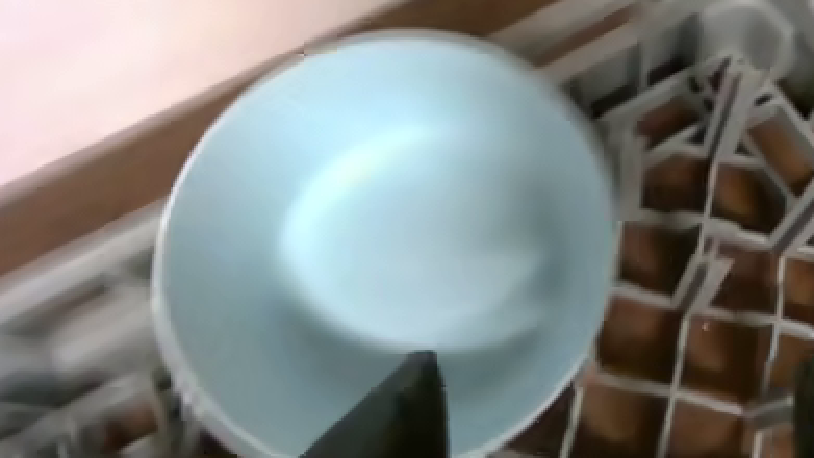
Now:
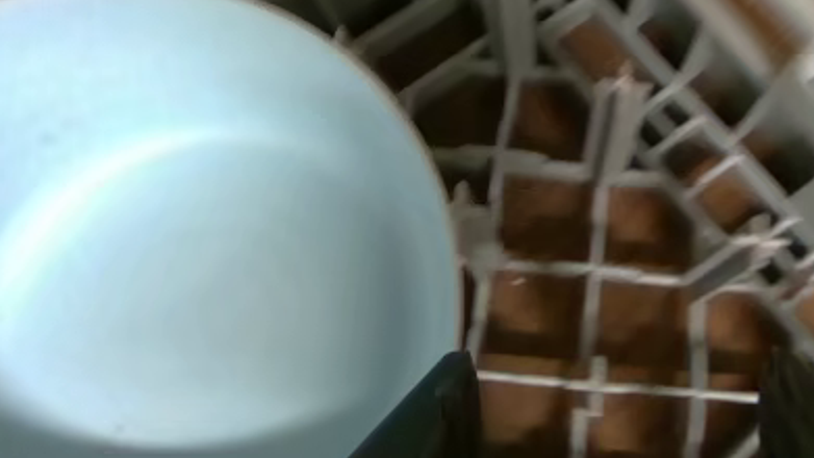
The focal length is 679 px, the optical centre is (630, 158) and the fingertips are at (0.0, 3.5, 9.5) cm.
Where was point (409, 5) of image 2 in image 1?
[637, 95]
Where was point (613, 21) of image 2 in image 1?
[796, 123]
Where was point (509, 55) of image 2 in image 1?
[715, 143]
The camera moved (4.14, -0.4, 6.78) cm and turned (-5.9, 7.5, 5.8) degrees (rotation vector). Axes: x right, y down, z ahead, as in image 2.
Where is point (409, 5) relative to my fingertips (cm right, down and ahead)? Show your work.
Match in image 1: (637, 95)
Lens distortion: small
Corrected for the turn = (637, 95) rotated by (5.9, -7.5, -5.8) degrees = (537, 27)
Shift in x = 537 - 409 = 128 px
Pixels from centre = 537 - 630 = -93 px
Depth = (focal length * move right - pixels from centre * move ahead) / shift = (679 * 4.14 - (-93) * 6.78) / 128 = (2811.06 - (-630.54)) / 128 = 3441.6 / 128 = 26.9 cm
Right of the camera = (x - centre x) * depth / focal length = (409 - 630) * 26.9 / 679 = -8.8 cm
Down from the camera = (y - centre y) * depth / focal length = (5 - 158) * 26.9 / 679 = -6.1 cm
From the fingertips = (right, down, depth) - fingertips = (-8.8, -6.1, 26.9) - (0.0, 3.5, 9.5) = (-8.8, -9.6, 17.4) cm
If I closed now, would that point be between the fingertips? no
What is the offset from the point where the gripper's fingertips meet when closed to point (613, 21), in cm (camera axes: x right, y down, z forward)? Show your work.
Match in image 1: (796, 123)
Lens distortion: small
Corrected for the turn = (796, 123) rotated by (5.9, -7.5, -5.8) degrees = (698, 42)
Shift in x = 698 - 613 = 85 px
Pixels from centre = 698 - 630 = 68 px
Depth = (focal length * move right - pixels from centre * move ahead) / shift = (679 * 4.14 - 68 * 6.78) / 85 = (2811.06 - 461.04) / 85 = 2350.02 / 85 = 27.6 cm
Right of the camera = (x - centre x) * depth / focal length = (613 - 630) * 27.6 / 679 = -0.7 cm
Down from the camera = (y - centre y) * depth / focal length = (21 - 158) * 27.6 / 679 = -5.6 cm
From the fingertips = (right, down, depth) - fingertips = (-0.7, -5.6, 27.6) - (0.0, 3.5, 9.5) = (-0.7, -9.1, 18.1) cm
If I closed now, would that point be between the fingertips? no
